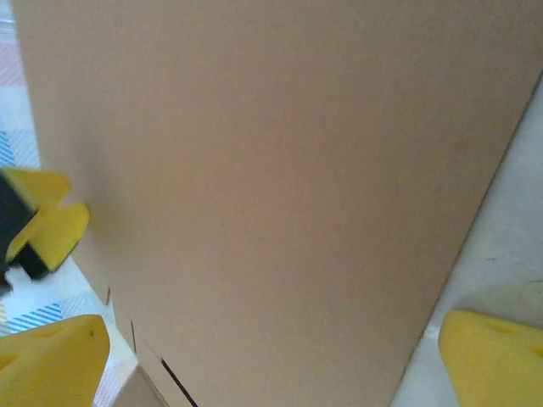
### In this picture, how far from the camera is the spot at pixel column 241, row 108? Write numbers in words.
thirteen centimetres

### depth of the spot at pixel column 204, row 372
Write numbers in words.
twenty-two centimetres

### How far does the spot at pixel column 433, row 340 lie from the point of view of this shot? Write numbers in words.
ten centimetres

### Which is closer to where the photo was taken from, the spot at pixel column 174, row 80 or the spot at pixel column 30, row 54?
the spot at pixel column 174, row 80

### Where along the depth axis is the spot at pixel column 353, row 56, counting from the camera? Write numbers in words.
nine centimetres

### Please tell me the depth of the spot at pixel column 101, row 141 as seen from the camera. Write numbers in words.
twenty-five centimetres

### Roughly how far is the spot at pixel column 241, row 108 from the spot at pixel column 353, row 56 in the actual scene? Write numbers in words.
five centimetres

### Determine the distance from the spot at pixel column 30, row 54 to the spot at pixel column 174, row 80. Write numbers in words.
twenty-nine centimetres

